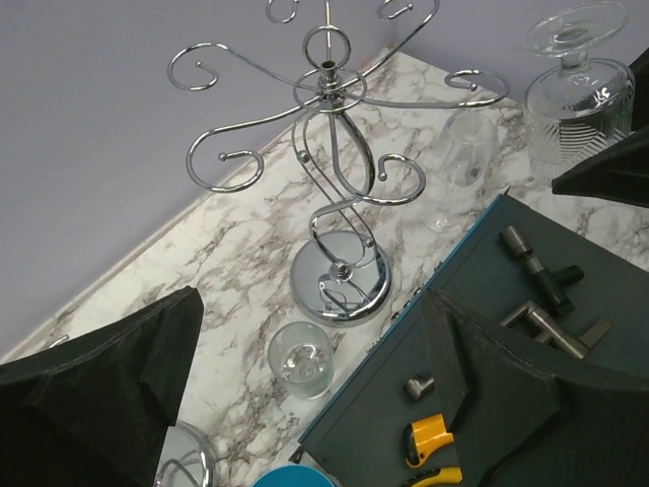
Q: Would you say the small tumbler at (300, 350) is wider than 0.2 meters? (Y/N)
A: N
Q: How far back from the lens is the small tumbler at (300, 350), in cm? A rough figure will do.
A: Maybe 43 centimeters.
